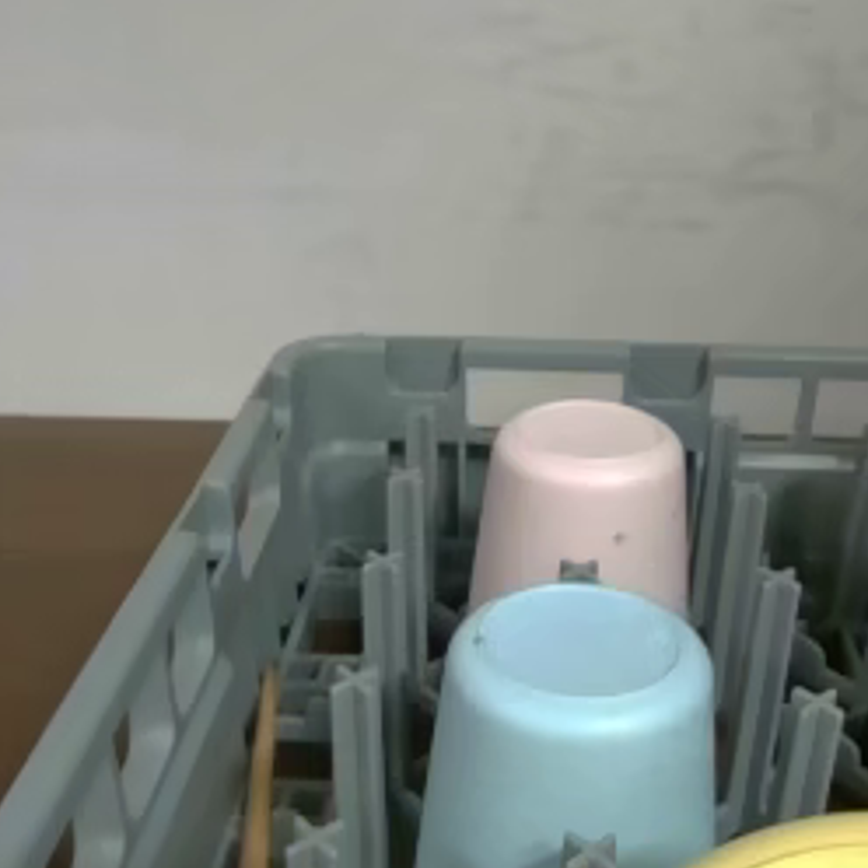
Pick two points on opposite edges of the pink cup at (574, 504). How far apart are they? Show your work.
Physical size ≈ 6.1 cm
Opposite edges: (484, 502), (687, 508)
Size in pixels = √((687 - 484)² + (508 - 502)²) = 203 px
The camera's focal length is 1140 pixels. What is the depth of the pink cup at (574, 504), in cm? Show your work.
Depth = focal length · physical size / size in pixels = 1140 · 6.1 / 203 = 34.3 cm
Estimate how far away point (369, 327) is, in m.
0.607
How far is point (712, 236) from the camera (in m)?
0.573
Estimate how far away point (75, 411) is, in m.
0.640
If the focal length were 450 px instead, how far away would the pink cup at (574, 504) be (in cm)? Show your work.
Depth = focal length · physical size / size in pixels = 450 · 6.1 / 203 = 13.5 cm
